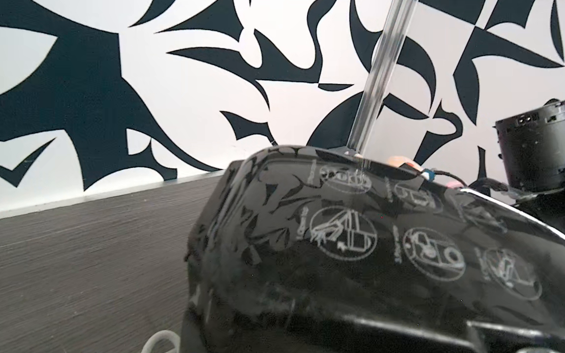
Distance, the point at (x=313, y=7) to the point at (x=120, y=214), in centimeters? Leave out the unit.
41.2
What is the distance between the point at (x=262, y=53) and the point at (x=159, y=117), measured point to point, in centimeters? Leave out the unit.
18.1
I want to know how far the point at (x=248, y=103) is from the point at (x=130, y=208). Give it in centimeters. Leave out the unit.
24.2
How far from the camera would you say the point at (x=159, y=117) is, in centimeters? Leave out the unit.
49.8
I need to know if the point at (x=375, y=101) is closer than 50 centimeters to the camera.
no
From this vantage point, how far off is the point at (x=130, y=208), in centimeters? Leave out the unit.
45.3
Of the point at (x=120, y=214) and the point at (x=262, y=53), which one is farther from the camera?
point at (x=262, y=53)
